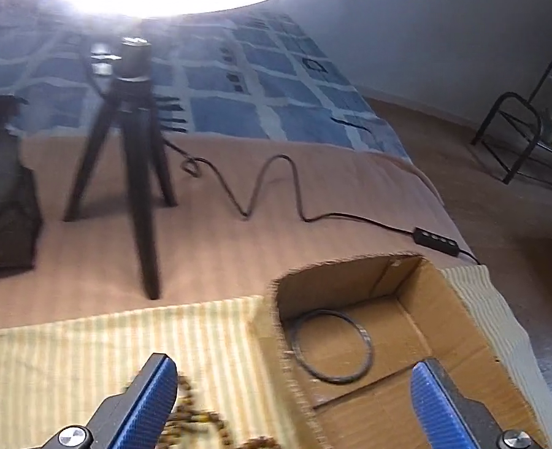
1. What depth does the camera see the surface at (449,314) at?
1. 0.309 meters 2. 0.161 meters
1.
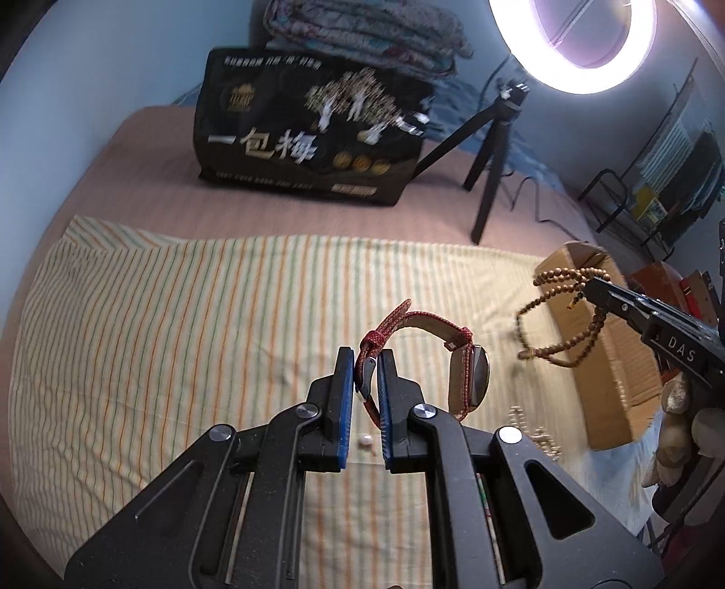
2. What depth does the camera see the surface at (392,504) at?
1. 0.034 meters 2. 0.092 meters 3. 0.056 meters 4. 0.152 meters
4.
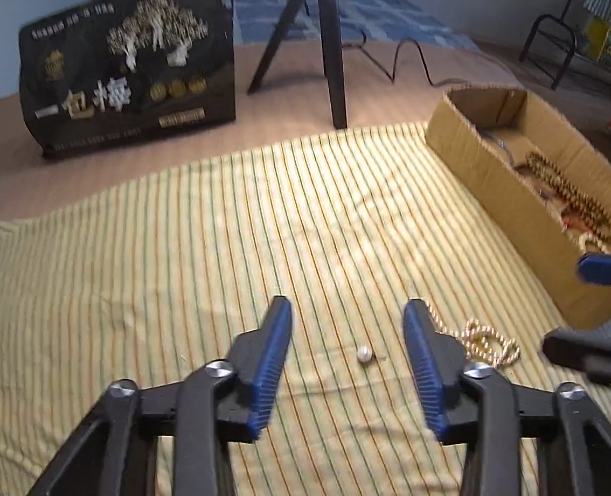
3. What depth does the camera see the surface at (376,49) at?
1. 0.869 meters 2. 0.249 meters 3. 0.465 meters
3.
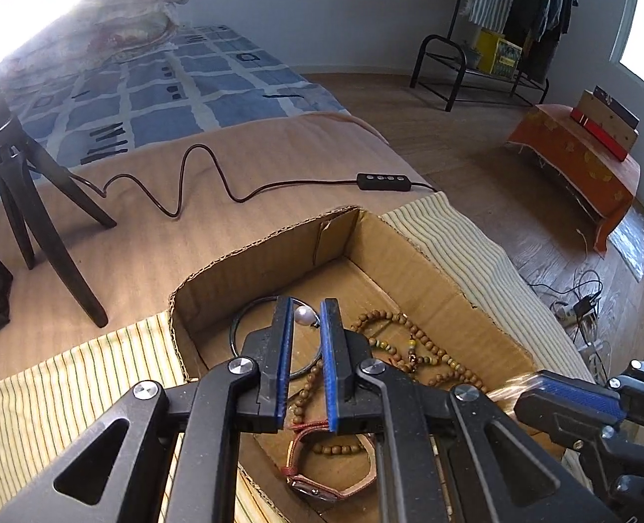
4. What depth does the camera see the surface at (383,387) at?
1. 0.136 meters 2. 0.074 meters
2.
